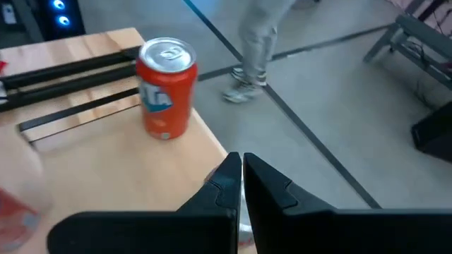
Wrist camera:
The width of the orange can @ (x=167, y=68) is 5.9 centimeters.
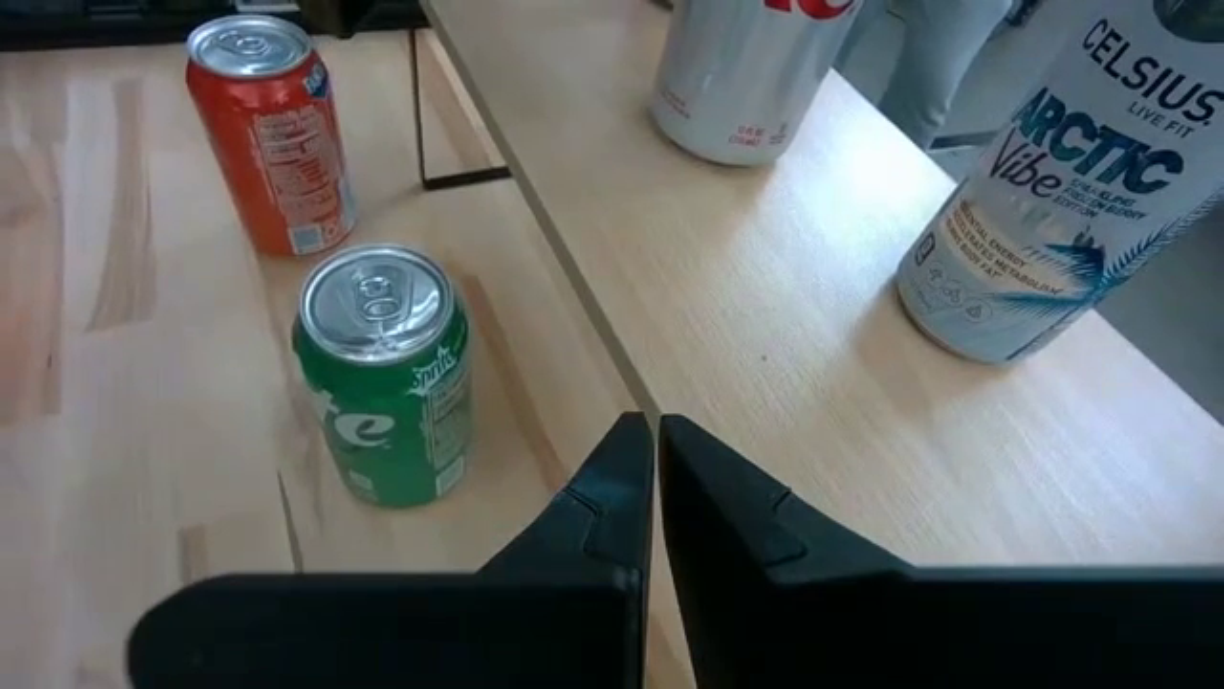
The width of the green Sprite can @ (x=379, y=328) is 5.7 centimeters.
